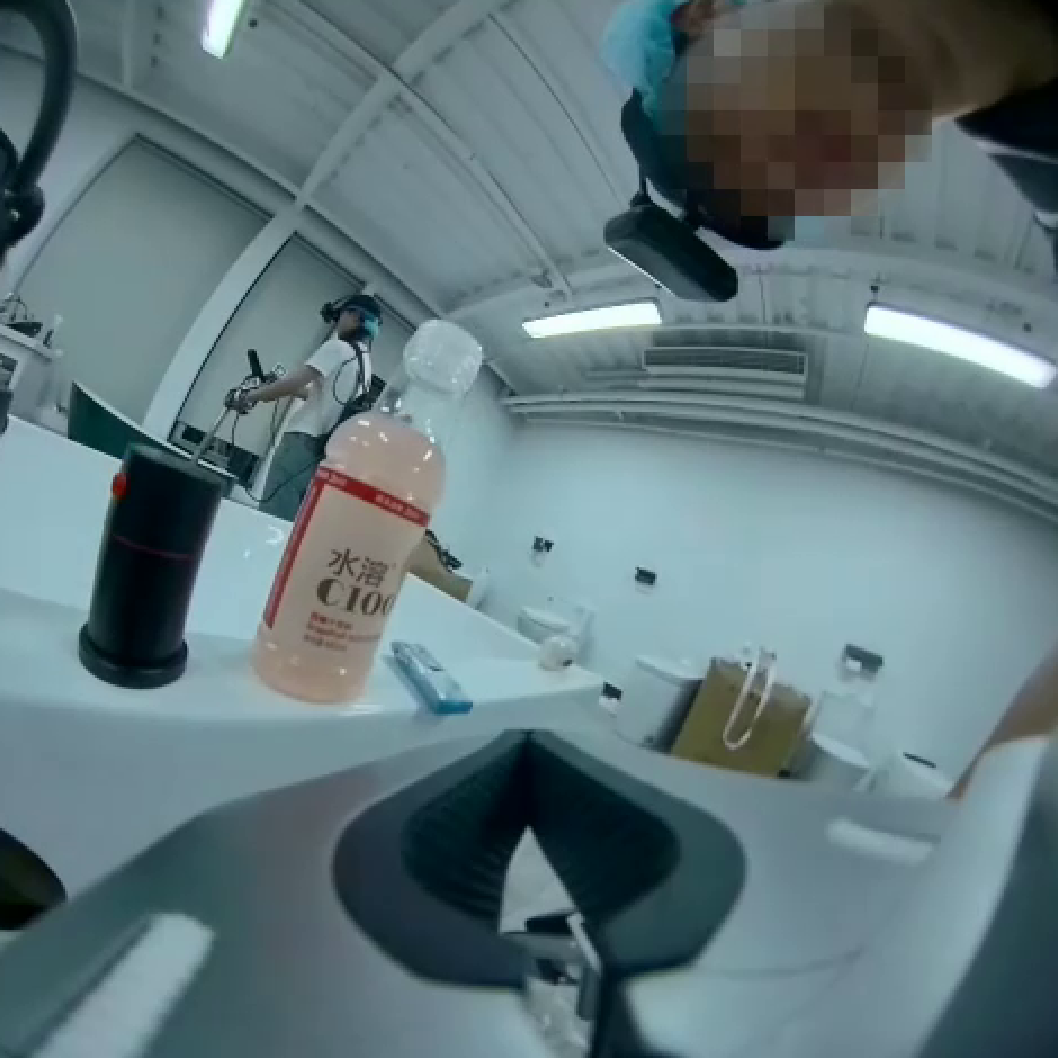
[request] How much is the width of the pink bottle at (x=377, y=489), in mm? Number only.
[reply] 53
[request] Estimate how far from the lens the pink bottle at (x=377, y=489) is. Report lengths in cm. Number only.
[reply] 13.5
